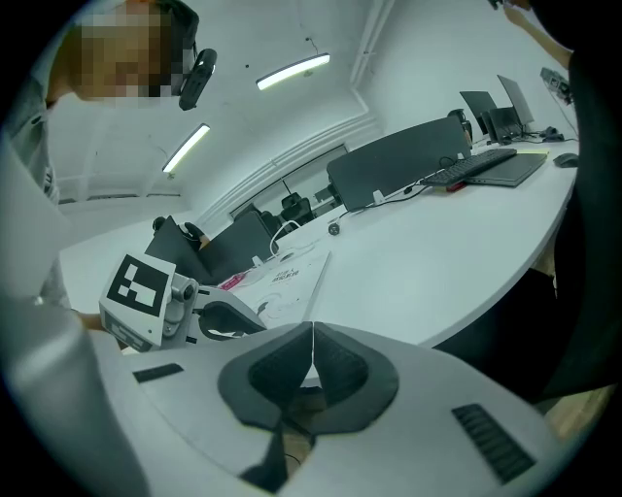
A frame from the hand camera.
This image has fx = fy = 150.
> Estimate the distance from the camera to the book @ (283, 282). A rough figure will do.
0.4 m.
> Estimate the distance from the camera to the spot at pixel (246, 154). A rough figure will do.
2.8 m.
> Estimate the distance from the camera to the spot at pixel (263, 256). A rough figure will do.
0.7 m.
> Estimate the distance from the camera to the spot at pixel (274, 125). A rough figure will do.
2.6 m.
